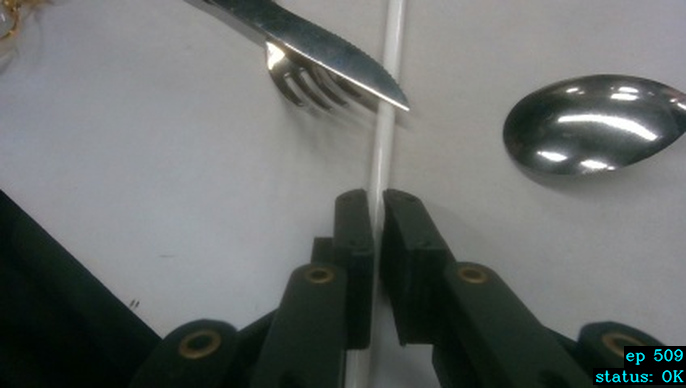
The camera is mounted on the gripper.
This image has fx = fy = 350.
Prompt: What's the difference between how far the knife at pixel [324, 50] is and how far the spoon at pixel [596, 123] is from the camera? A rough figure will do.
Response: 0.02m.

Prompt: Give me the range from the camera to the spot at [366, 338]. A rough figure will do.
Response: 0.08m.

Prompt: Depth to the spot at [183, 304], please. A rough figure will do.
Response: 0.11m.

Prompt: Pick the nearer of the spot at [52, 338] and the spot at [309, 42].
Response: The spot at [52, 338].

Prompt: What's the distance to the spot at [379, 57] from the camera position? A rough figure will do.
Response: 0.14m.

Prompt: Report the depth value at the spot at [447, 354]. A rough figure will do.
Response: 0.06m.

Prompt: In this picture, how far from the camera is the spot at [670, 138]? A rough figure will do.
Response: 0.10m.

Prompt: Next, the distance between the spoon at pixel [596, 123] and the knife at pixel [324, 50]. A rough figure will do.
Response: 0.10m.

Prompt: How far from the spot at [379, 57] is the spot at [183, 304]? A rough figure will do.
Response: 0.12m.

